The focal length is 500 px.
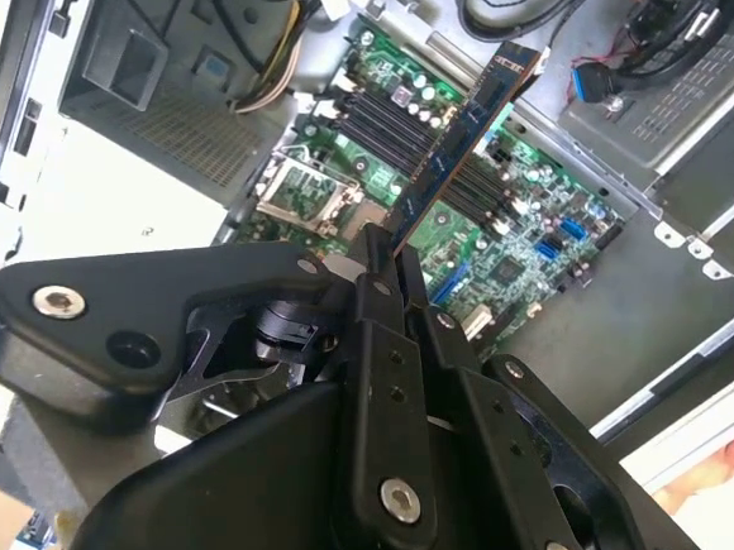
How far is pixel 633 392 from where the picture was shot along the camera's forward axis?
301 millimetres

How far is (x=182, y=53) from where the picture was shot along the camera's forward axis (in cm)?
34.1

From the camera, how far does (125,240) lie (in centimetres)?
24.4

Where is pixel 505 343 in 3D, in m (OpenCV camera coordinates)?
(0.123, 0.061, 0.445)

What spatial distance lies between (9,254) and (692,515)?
1.105 metres

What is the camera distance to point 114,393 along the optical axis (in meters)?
0.063

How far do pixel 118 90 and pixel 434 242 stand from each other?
0.251 m

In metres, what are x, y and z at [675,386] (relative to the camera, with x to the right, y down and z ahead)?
(0.164, 0.059, 0.264)

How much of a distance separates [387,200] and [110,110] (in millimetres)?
200

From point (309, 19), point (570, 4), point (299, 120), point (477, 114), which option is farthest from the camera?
point (299, 120)

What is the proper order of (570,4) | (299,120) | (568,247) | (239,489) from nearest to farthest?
(239,489) < (570,4) < (299,120) < (568,247)

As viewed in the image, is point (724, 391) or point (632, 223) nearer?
point (724, 391)

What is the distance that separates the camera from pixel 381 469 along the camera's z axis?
66 millimetres

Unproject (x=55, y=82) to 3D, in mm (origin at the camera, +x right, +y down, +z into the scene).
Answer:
(-125, -77, 198)

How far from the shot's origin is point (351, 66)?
0.328 meters

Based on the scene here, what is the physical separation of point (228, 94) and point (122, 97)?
0.152 m

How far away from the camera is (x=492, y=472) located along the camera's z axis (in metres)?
0.074

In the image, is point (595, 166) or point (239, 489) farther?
point (595, 166)

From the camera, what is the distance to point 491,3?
324 mm

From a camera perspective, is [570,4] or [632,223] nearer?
[570,4]

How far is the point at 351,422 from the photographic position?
0.242ft

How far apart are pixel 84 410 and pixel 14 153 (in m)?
0.200
